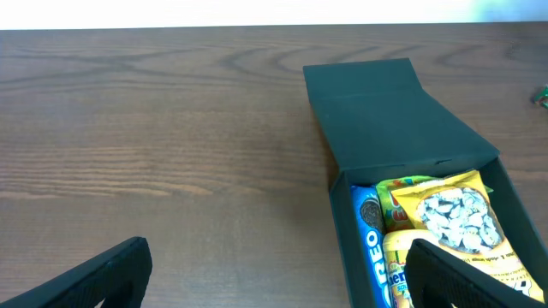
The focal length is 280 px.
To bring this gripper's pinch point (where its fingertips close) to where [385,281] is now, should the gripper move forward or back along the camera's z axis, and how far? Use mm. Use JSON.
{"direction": "forward", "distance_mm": 211}

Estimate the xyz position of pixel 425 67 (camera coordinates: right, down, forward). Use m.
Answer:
(0.274, -0.160, 0.507)

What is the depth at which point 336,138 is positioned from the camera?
0.377 metres

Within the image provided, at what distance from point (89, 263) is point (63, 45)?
2.037ft

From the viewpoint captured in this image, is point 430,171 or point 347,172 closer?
point 347,172

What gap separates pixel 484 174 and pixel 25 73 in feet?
2.464

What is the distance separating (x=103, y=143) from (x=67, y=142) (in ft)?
0.188

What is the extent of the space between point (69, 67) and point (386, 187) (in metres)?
0.575

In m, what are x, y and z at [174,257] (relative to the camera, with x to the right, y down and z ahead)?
(-0.131, 0.132, 0.356)

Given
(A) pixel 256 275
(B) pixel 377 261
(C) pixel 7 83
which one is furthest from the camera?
(C) pixel 7 83

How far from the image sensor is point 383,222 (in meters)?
0.343

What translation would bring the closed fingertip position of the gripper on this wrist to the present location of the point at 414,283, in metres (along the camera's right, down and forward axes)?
(0.046, 0.008, -0.006)

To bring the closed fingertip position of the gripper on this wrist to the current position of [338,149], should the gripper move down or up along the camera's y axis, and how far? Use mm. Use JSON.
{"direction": "up", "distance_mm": 40}

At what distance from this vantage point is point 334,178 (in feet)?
1.333

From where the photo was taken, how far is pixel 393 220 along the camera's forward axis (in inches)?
13.63

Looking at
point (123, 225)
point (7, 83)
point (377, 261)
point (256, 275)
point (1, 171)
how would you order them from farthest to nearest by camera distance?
point (7, 83) → point (1, 171) → point (123, 225) → point (256, 275) → point (377, 261)

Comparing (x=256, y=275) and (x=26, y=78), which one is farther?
(x=26, y=78)

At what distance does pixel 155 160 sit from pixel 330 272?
294 millimetres

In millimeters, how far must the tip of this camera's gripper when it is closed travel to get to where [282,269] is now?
280

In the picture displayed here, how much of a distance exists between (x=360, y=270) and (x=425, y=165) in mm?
152

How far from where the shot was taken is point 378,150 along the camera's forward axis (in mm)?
355

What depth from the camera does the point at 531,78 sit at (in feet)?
1.629

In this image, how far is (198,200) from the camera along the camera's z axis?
390 millimetres

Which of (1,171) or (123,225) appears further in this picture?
(1,171)

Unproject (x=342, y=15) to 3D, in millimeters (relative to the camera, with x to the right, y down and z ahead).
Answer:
(131, -275, 548)

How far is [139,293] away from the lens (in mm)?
90

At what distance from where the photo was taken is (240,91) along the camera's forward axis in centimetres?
47.6
